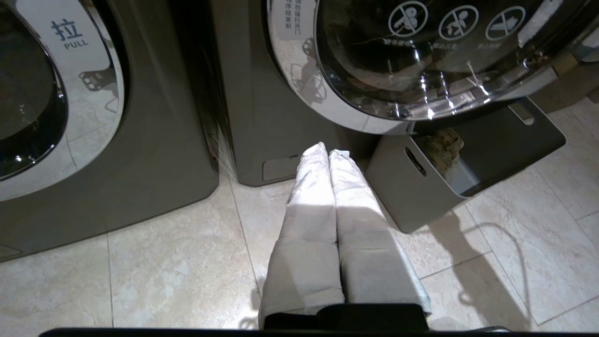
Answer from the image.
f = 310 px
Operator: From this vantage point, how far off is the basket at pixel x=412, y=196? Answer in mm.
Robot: 737 millimeters
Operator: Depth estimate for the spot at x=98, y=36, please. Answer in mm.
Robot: 333 millimeters
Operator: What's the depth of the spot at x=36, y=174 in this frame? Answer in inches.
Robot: 18.5 inches
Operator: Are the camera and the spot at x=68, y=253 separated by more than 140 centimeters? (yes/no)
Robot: No
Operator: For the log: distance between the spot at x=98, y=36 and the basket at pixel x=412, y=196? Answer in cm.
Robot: 67.2 centimeters
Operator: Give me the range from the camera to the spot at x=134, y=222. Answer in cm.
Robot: 78.7 centimeters
